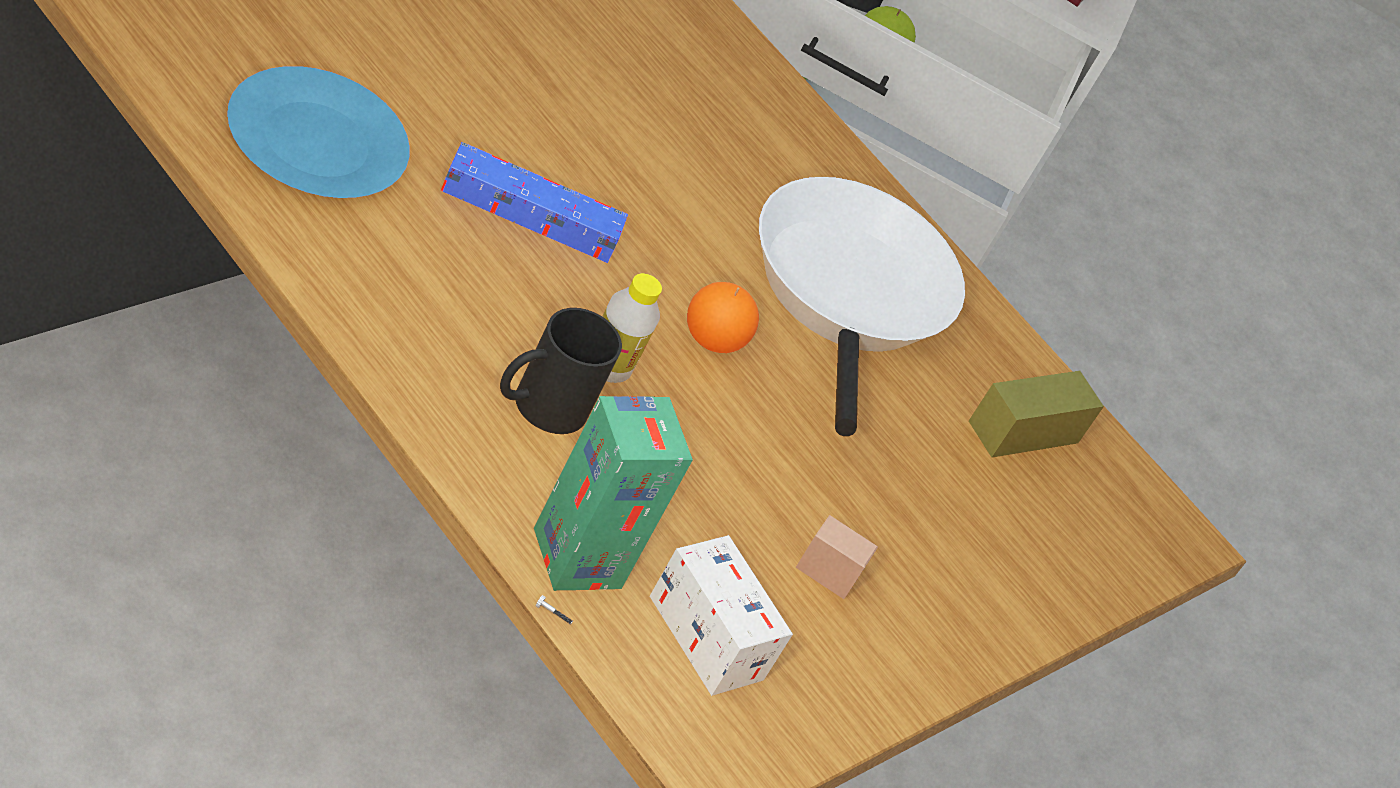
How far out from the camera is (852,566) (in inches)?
101.92

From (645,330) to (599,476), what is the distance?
28.6cm

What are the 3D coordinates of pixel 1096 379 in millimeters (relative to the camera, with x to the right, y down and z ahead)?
(647, -24, 4417)

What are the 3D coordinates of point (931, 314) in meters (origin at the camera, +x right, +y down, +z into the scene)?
(0.251, -0.086, 2.935)

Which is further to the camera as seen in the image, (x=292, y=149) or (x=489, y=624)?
(x=489, y=624)

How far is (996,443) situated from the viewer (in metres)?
2.823

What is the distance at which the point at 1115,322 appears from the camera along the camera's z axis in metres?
4.535

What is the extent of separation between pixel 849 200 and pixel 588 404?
1.696 feet

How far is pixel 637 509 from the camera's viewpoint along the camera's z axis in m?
2.430

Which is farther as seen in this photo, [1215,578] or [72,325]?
[72,325]

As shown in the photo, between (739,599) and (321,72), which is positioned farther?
(321,72)

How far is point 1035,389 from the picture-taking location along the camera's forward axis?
2.834 metres

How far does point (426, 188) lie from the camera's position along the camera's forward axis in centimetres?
279.5

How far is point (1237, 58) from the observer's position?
5.220 meters

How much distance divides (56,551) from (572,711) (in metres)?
0.698

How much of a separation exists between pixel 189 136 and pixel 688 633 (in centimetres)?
73.2

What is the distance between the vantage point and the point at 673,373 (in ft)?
9.003
